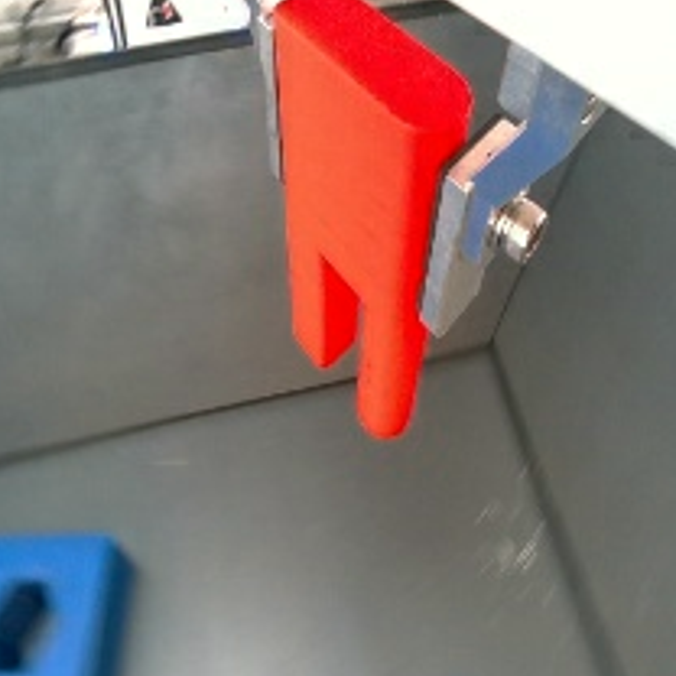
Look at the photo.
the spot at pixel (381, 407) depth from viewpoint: 0.169 m
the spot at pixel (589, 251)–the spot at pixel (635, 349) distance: 0.069 m
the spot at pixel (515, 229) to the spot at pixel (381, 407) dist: 0.074 m
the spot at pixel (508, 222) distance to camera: 0.108 m
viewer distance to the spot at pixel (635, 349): 0.351 m
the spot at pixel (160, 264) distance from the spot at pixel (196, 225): 0.036 m
